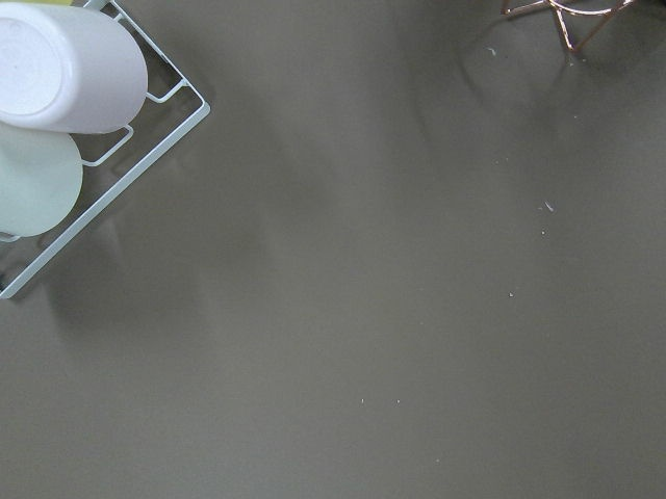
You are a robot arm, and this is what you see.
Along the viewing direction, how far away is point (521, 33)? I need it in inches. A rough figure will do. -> In camera coordinates, point (521, 33) has a depth of 15 in.
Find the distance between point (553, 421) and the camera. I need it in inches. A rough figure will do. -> The distance from the camera to point (553, 421) is 14 in.
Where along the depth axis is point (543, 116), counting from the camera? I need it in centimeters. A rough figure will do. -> From the lens, point (543, 116) is about 37 cm away.
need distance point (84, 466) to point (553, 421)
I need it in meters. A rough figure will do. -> Taking depth into account, point (84, 466) and point (553, 421) are 0.36 m apart.
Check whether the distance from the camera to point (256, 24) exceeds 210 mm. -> yep
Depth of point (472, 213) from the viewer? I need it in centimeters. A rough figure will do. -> Point (472, 213) is at a depth of 37 cm.
